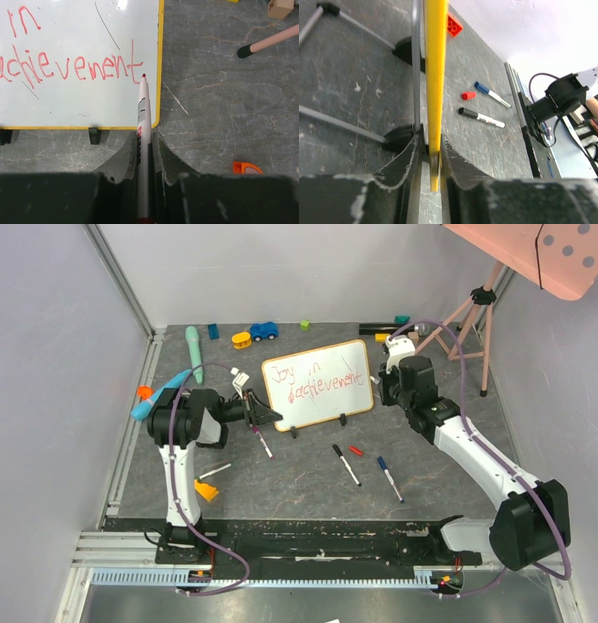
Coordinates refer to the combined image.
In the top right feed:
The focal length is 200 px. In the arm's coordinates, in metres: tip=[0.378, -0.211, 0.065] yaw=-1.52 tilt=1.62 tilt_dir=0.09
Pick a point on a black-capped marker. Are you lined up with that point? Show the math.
Black-capped marker: pixel (481, 118)
Spot straight below the gripper: (392, 167)
Offset right in the image ≈ 0.154 m
Offset up in the image ≈ 0.144 m
Image right, in the arm's axes = (cos(yaw), sin(yaw)) = (cos(-1.52), sin(-1.52)) = (0.051, -0.999)
Image up, in the arm's axes = (-sin(yaw), cos(yaw)) = (0.999, 0.051)
Move = offset right × image right + offset up × image up = 0.154 × (0.051, -0.999) + 0.144 × (0.999, 0.051) = (0.152, -0.147) m
Target = tip + move = (0.378, -0.211) + (0.152, -0.147) = (0.530, -0.358) m
Distance to move = √(0.152² + (-0.147)²) = 0.211 m
Lined up (within 0.02 m)? 0.211 ≥ 0.02, so no
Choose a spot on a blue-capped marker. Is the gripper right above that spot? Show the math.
Blue-capped marker: pixel (491, 94)
Spot straight below the gripper: (392, 167)
Offset right in the image ≈ 0.218 m
Offset up in the image ≈ 0.251 m
Image right, in the arm's axes = (cos(yaw), sin(yaw)) = (cos(-1.52), sin(-1.52)) = (0.051, -0.999)
Image up, in the arm's axes = (-sin(yaw), cos(yaw)) = (0.999, 0.051)
Move = offset right × image right + offset up × image up = 0.218 × (0.051, -0.999) + 0.251 × (0.999, 0.051) = (0.262, -0.205) m
Target = tip + move = (0.378, -0.211) + (0.262, -0.205) = (0.640, -0.416) m
Distance to move = √(0.262² + (-0.205)²) = 0.333 m
Lined up (within 0.02 m)? 0.333 ≥ 0.02, so no
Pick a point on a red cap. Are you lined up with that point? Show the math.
Red cap: pixel (469, 95)
Spot straight below the gripper: (392, 167)
Offset right in the image ≈ 0.125 m
Offset up in the image ≈ 0.178 m
Image right, in the arm's axes = (cos(yaw), sin(yaw)) = (cos(-1.52), sin(-1.52)) = (0.051, -0.999)
Image up, in the arm's axes = (-sin(yaw), cos(yaw)) = (0.999, 0.051)
Move = offset right × image right + offset up × image up = 0.125 × (0.051, -0.999) + 0.178 × (0.999, 0.051) = (0.184, -0.116) m
Target = tip + move = (0.378, -0.211) + (0.184, -0.116) = (0.562, -0.327) m
Distance to move = √(0.184² + (-0.116)²) = 0.218 m
Lined up (within 0.02 m)? 0.218 ≥ 0.02, so no
